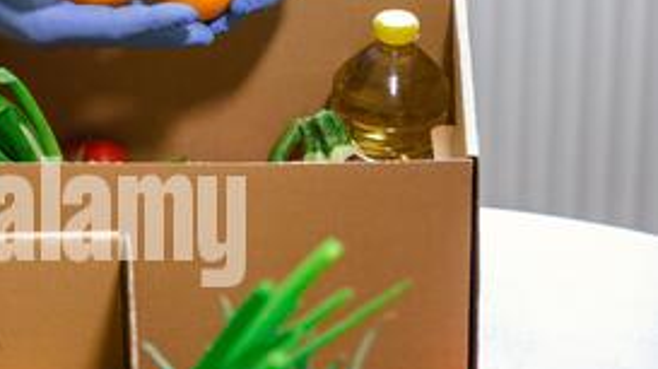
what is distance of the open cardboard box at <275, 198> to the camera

185.1 cm

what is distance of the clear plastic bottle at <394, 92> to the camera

208.4 cm

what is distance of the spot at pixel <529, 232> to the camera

231.3 cm

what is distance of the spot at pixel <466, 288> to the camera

188.5 cm

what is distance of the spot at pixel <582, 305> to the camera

216.8 cm

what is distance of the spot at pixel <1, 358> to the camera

181.4 cm

